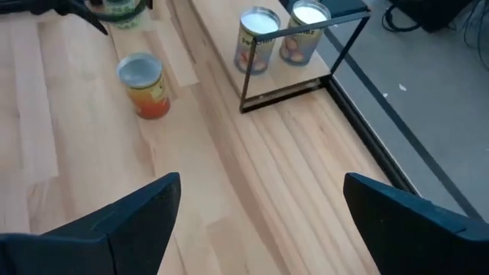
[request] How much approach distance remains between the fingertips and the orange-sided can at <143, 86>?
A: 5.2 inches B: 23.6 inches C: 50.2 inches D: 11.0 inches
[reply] D
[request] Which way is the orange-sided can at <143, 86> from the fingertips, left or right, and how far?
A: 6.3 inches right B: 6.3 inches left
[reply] B
